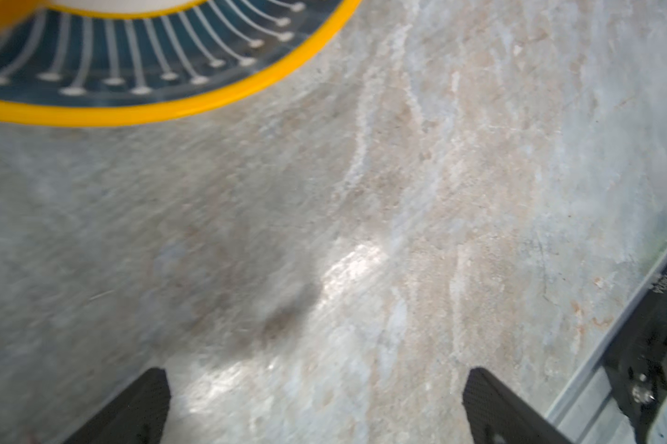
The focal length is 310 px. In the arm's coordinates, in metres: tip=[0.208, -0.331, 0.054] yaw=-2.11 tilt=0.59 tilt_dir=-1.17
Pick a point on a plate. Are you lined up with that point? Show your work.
Plate: at (37, 71)
Going straight down, the gripper lands at: (281, 326)
Gap right in the image: about -0.073 m
Gap up in the image: about 0.083 m
Image right, in the arm's axes = (cos(yaw), sin(yaw)) = (cos(-2.11), sin(-2.11)) = (-0.513, -0.858)
Image up, in the arm's axes = (-sin(yaw), cos(yaw)) = (0.858, -0.513)
Move = gap right * image right + gap up * image up = -0.073 * (-0.513, -0.858) + 0.083 * (0.858, -0.513) = (0.109, 0.020) m
New position = tip + move = (0.208, -0.331) + (0.109, 0.020) = (0.317, -0.311) m
Distance to move = sqrt(0.109^2 + 0.020^2) = 0.111 m
Lined up (within 0.02 m)? 0.111 >= 0.02, so no
